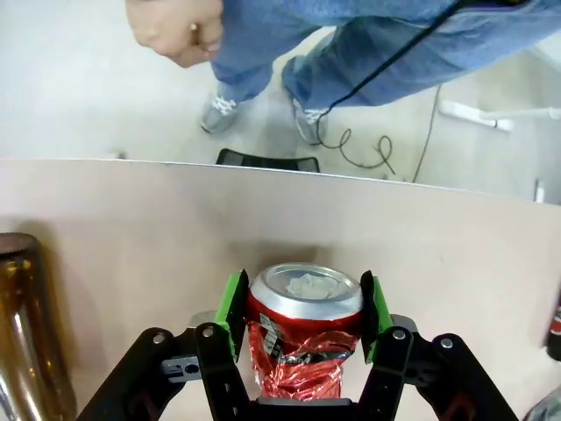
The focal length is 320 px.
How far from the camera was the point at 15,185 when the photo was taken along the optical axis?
0.413ft

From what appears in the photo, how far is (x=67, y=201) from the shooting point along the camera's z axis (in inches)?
5.33

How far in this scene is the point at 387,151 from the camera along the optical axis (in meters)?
0.870

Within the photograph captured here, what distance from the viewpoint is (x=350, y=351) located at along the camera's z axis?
12.0 centimetres

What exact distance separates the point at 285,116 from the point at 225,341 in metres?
0.811

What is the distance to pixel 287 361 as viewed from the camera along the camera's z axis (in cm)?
11.4

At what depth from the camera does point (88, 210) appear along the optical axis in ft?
0.455

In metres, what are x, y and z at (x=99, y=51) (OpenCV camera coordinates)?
(-0.534, -0.500, 0.692)

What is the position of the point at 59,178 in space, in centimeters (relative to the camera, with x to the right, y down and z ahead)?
(-11.7, -2.5, 13.2)

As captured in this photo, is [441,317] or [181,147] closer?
[441,317]

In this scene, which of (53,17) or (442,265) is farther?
(53,17)

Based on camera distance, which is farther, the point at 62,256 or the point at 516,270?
the point at 516,270

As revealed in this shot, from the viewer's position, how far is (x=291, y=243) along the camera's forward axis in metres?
0.164

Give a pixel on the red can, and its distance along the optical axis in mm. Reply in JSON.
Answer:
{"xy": [304, 330], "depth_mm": 113}

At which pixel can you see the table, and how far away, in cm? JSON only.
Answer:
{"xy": [131, 218], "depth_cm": 14.5}

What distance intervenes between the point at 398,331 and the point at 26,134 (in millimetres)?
1018

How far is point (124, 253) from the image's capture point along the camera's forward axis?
0.147m

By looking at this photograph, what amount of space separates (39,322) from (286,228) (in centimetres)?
14.0

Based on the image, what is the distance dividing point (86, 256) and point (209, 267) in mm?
67
